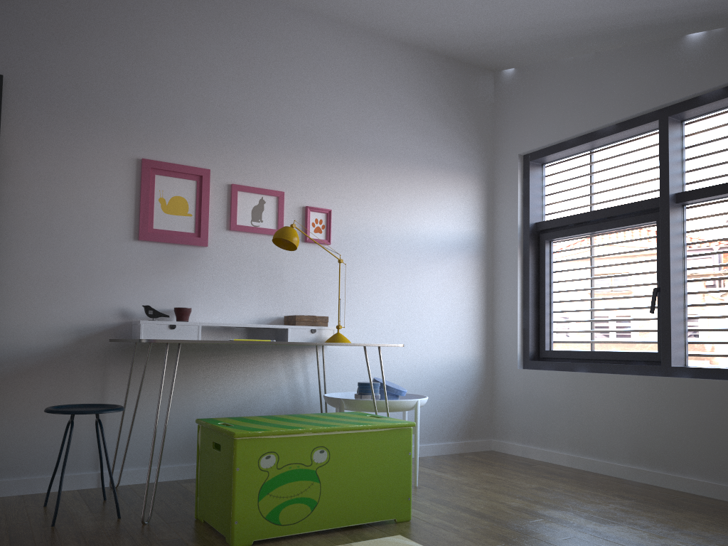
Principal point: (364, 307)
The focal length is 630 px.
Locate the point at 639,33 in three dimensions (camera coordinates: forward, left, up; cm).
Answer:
(353, -154, 154)

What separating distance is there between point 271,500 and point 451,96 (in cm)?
328

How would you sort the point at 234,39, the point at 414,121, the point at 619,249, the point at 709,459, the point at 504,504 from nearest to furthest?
the point at 504,504 < the point at 709,459 < the point at 234,39 < the point at 619,249 < the point at 414,121

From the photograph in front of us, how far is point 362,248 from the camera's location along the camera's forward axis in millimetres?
4084

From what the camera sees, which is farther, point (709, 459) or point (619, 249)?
point (619, 249)

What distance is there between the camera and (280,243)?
344 cm

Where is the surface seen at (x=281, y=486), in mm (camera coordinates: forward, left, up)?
(2375, 310, -675)

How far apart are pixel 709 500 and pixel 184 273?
297 centimetres

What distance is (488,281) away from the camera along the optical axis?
15.2 feet

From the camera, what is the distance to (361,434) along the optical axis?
8.42ft

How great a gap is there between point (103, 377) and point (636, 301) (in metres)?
3.08

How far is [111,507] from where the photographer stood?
9.25ft

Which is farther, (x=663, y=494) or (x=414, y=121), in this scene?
(x=414, y=121)

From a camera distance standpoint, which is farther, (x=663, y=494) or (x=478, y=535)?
(x=663, y=494)

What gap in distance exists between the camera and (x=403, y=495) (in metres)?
2.66

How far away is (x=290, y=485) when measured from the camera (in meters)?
2.39

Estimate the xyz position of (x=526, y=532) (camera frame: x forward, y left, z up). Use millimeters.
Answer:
(2547, -657, -908)

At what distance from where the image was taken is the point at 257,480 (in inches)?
91.6

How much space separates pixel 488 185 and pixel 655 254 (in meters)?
1.37

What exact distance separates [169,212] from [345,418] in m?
1.55

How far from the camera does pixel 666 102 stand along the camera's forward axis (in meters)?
3.53

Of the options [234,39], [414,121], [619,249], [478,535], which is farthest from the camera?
[414,121]

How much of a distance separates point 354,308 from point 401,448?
151cm
